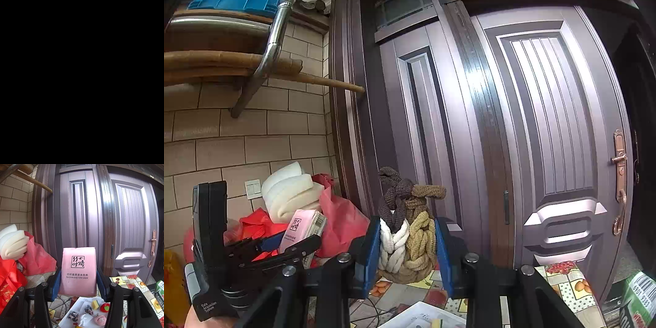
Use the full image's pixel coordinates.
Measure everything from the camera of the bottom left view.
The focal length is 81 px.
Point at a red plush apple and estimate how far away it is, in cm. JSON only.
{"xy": [105, 307], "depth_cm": 36.9}
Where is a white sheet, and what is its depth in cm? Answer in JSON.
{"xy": [78, 309], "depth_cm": 41.6}
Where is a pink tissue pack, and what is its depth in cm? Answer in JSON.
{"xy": [79, 268], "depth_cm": 10.3}
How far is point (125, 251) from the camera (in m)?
0.893
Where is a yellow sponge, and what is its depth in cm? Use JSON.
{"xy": [95, 304], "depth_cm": 40.8}
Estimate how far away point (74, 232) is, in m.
0.925
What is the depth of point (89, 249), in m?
0.115
